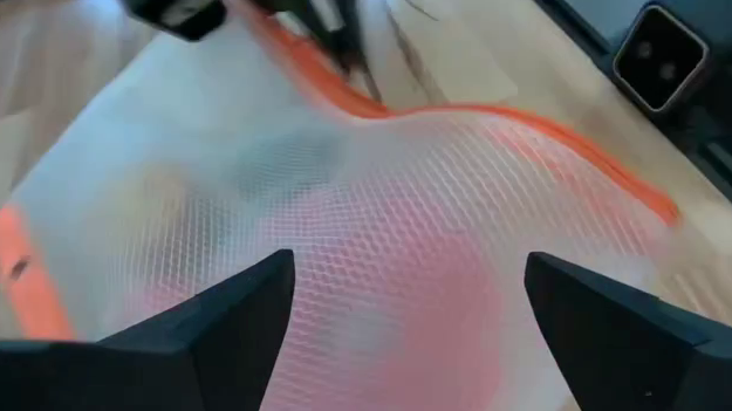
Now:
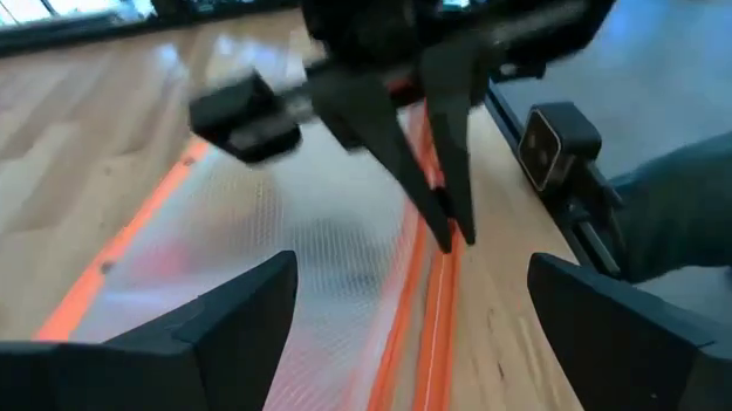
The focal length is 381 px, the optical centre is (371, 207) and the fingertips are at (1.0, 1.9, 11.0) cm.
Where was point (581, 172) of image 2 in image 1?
[727, 81]
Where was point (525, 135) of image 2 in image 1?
[629, 41]
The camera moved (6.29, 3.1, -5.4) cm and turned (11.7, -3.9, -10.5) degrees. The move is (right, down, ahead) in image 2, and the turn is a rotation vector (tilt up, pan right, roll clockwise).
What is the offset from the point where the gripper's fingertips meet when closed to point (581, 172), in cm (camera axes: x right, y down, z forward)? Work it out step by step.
Match in image 1: (727, 81)
Lens distortion: small
With the camera's turn undone = (727, 81) rotated by (-11.7, 3.9, 10.5) degrees = (778, 228)
Shift in x = 778 − 581 = 197 px
Pixels from centre = 778 − 371 = 407 px
Depth = (focal length × move right − pixels from centre × move ahead) / shift = (381 × 6.29 − 407 × (-5.4)) / 197 = (2396.49 − (-2197.8)) / 197 = 4594.29 / 197 = 23.3 cm
Right of the camera ≈ 13.0 cm
Down from the camera ≈ -2.1 cm
Offset = (right, down, depth) − fingertips = (13.0, -2.1, 23.3) − (1.0, 1.9, 11.0) = (12.0, -4.0, 12.3) cm
Between the fingers? no
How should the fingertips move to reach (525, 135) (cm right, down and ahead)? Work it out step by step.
Match in image 1: (629, 41)
Lens distortion: small
With the camera's turn undone = (629, 41) rotated by (-11.7, 3.9, 10.5) degrees = (673, 171)
Shift in x = 673 − 525 = 148 px
Pixels from centre = 673 − 371 = 302 px
Depth = (focal length × move right − pixels from centre × move ahead) / shift = (381 × 6.29 − 302 × (-5.4)) / 148 = (2396.49 − (-1630.8)) / 148 = 4027.29 / 148 = 27.2 cm
Right of the camera = (x − centre x) × depth / focal length = (525 − 371) × 27.2 / 381 = 11.0 cm
Down from the camera = (y − centre y) × depth / focal length = (135 − 207) × 27.2 / 381 = -5.1 cm
Offset = (right, down, depth) − fingertips = (11.0, -5.1, 27.2) − (1.0, 1.9, 11.0) = (10.0, -7.0, 16.2) cm
Between the fingers? no
